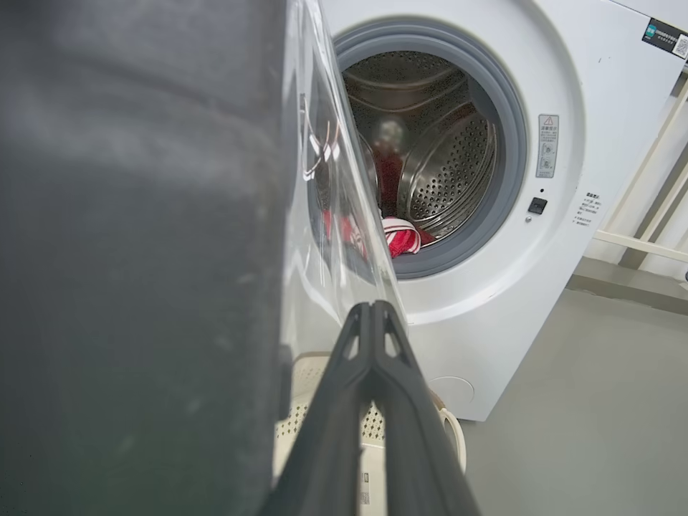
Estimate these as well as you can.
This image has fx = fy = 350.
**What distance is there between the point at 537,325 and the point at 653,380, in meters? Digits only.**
0.669

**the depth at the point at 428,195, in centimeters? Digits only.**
73.8

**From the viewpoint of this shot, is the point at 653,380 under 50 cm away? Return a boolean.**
false

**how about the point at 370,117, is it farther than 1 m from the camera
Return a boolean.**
false

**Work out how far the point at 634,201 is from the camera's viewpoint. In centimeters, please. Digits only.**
108.2

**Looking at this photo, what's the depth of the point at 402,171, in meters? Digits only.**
0.743

